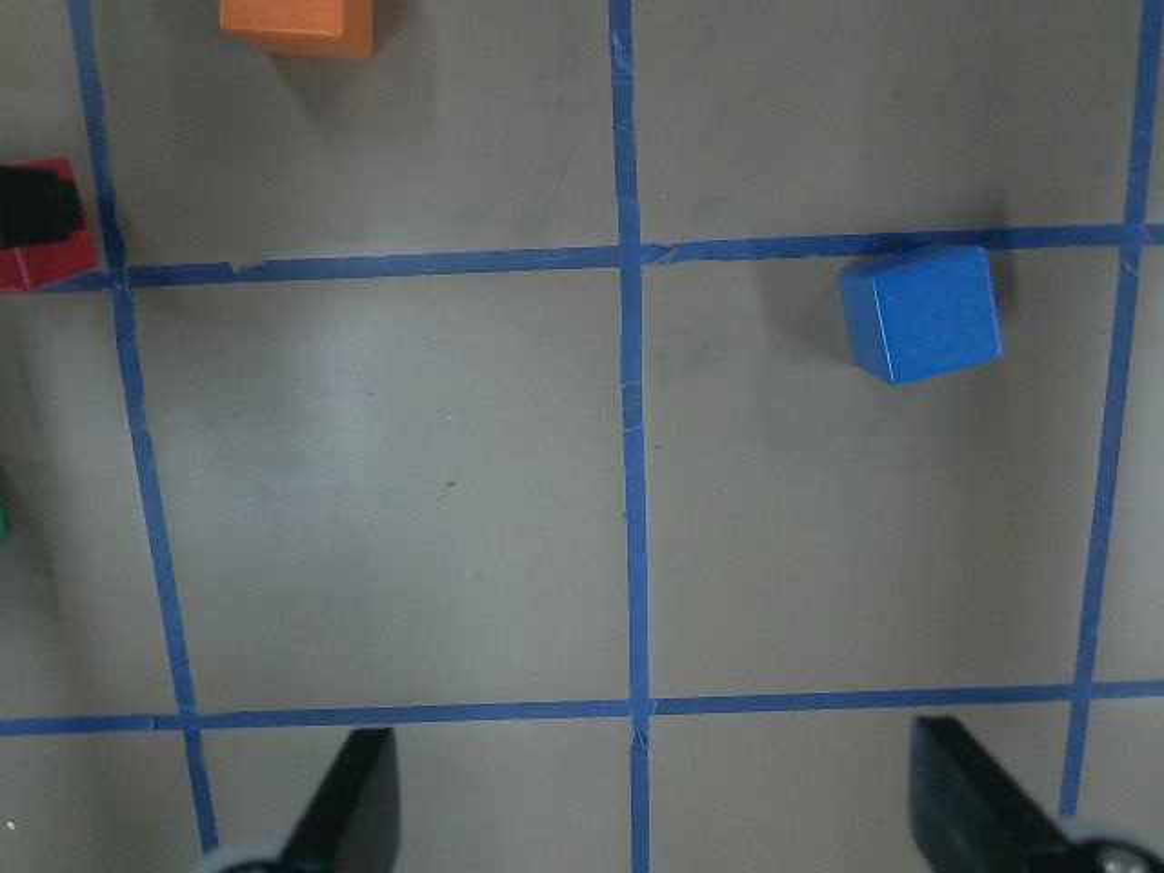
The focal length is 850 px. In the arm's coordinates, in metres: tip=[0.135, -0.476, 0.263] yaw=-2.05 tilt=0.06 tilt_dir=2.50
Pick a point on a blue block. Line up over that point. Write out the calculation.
Blue block: at (919, 308)
Spot straight below the gripper: (615, 462)
Error right in the image ≈ 0.127 m
Error up in the image ≈ 0.075 m
Image right, in the arm's axes = (cos(yaw), sin(yaw)) = (cos(-2.05), sin(-2.05)) = (-0.461, -0.887)
Image up, in the arm's axes = (-sin(yaw), cos(yaw)) = (0.887, -0.461)
Move = error right × image right + error up × image up = 0.127 × (-0.461, -0.887) + 0.075 × (0.887, -0.461) = (0.008, -0.147) m
Target = tip + move = (0.135, -0.476) + (0.008, -0.147) = (0.143, -0.623) m
Length of the move = √(0.008² + (-0.147)²) = 0.147 m
Lined up to begin with (within 0.02 m)? 0.147 ≥ 0.02, so no
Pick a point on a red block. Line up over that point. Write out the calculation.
Red block: at (30, 268)
Spot straight below the gripper: (615, 462)
Error right in the image ≈ -0.244 m
Error up in the image ≈ 0.100 m
Image right, in the arm's axes = (cos(yaw), sin(yaw)) = (cos(-2.05), sin(-2.05)) = (-0.461, -0.887)
Image up, in the arm's axes = (-sin(yaw), cos(yaw)) = (0.887, -0.461)
Move = error right × image right + error up × image up = -0.244 × (-0.461, -0.887) + 0.100 × (0.887, -0.461) = (0.201, 0.170) m
Target = tip + move = (0.135, -0.476) + (0.201, 0.170) = (0.336, -0.306) m
Length of the move = √(0.201² + 0.170²) = 0.263 m
Lined up to begin with (within 0.02 m)? 0.263 ≥ 0.02, so no
